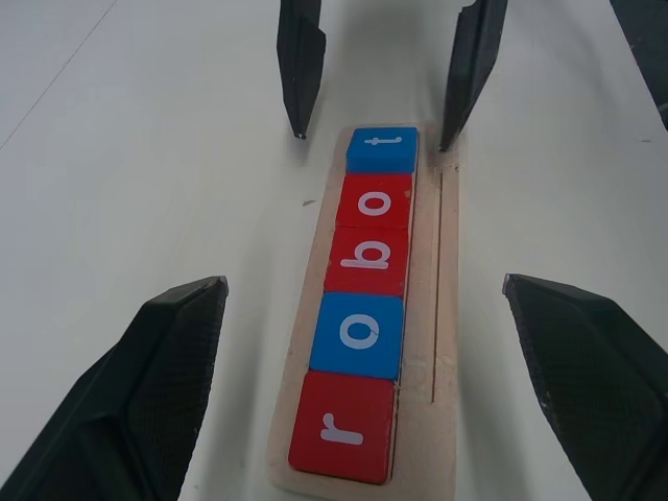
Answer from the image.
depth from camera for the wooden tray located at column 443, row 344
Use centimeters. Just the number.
14.2
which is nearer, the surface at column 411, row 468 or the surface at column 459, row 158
surface at column 411, row 468
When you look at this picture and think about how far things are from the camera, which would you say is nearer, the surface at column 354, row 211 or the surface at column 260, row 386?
surface at column 260, row 386
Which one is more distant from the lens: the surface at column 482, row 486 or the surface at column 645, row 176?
surface at column 645, row 176
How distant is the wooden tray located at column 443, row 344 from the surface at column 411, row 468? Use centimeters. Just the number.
4.1
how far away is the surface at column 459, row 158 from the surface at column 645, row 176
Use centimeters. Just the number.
7.7
